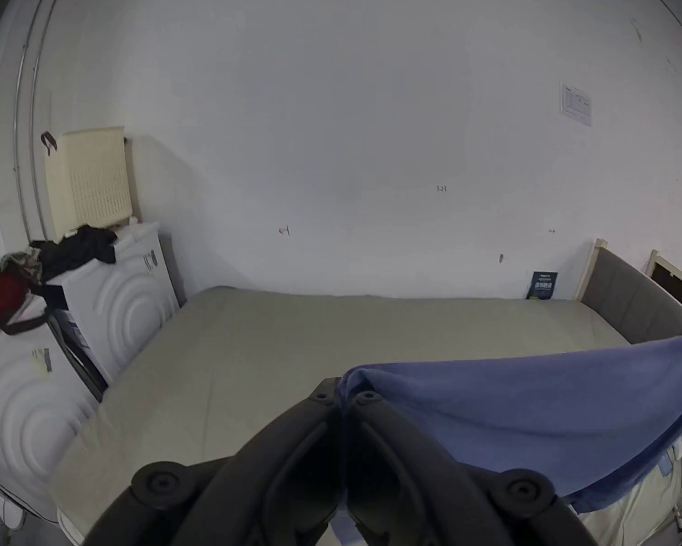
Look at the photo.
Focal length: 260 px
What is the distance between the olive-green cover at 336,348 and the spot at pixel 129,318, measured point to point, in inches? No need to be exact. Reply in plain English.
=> Straight-line distance, the olive-green cover at 336,348 to the spot at pixel 129,318: 33 inches.
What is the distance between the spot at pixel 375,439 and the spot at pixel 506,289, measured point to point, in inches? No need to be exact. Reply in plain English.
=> Straight-line distance, the spot at pixel 375,439 to the spot at pixel 506,289: 52 inches.
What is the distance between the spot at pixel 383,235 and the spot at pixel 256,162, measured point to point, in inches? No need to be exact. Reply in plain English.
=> Straight-line distance, the spot at pixel 383,235 to the spot at pixel 256,162: 24 inches.
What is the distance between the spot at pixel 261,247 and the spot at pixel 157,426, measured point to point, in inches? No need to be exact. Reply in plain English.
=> Straight-line distance, the spot at pixel 261,247 to the spot at pixel 157,426: 33 inches.
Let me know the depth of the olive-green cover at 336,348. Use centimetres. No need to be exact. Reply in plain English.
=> In camera coordinates, the olive-green cover at 336,348 has a depth of 80 centimetres.
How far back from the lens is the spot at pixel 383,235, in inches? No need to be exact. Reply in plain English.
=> Seen from the camera, the spot at pixel 383,235 lies at a depth of 42 inches.
